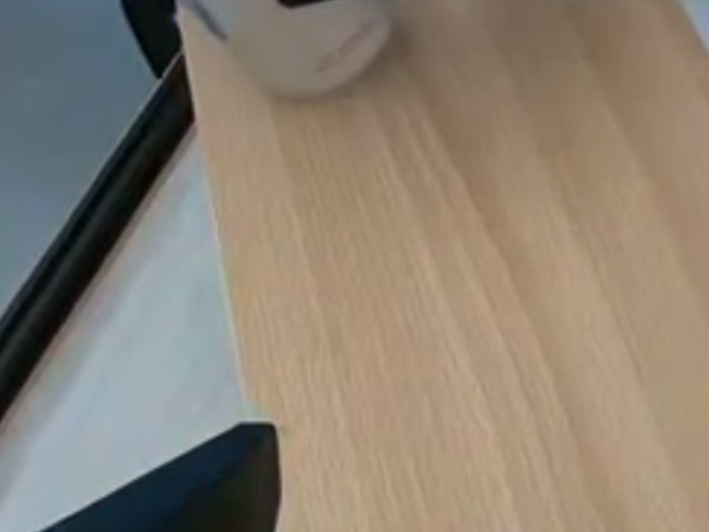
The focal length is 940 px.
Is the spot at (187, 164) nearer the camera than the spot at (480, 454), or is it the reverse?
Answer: the spot at (480, 454)
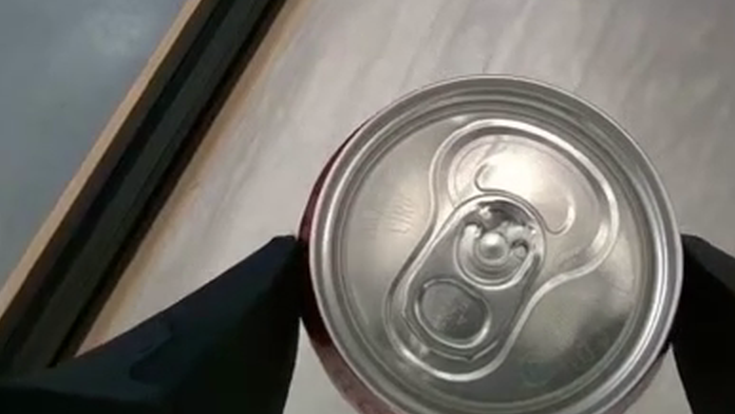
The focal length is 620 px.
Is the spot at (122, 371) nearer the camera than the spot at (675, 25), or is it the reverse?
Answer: the spot at (122, 371)
